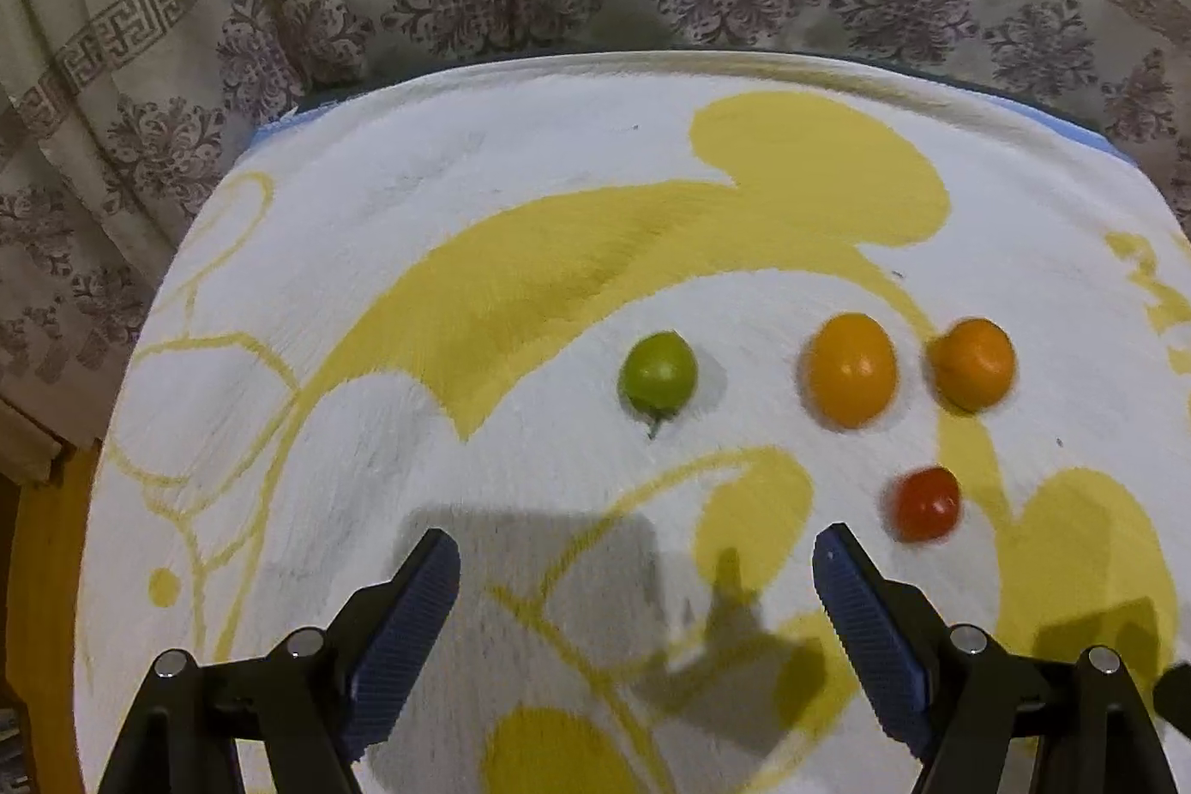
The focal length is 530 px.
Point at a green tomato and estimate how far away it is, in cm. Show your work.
Pixel: (658, 380)
Edge pixels: (631, 404), (689, 346)
Apparent size = sqrt((689 - 631)^2 + (404 - 346)^2) = 82 px
True size ≈ 2.9 cm
Depth = focal length * true size / apparent size = 530 * 2.9 / 82 = 18.7 cm
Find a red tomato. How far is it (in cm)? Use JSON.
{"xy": [929, 496], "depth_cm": 16.3}
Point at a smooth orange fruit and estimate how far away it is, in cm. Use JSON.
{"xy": [853, 369], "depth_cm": 17.9}
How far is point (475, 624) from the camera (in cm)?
16.3
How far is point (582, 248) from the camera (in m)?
0.224
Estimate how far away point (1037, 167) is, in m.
0.261
